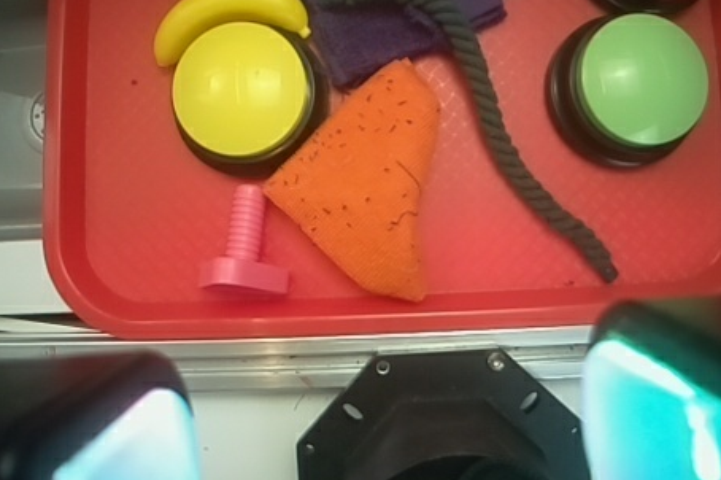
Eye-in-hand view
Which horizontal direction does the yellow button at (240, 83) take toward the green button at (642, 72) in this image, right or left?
right
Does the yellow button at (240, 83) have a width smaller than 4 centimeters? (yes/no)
No
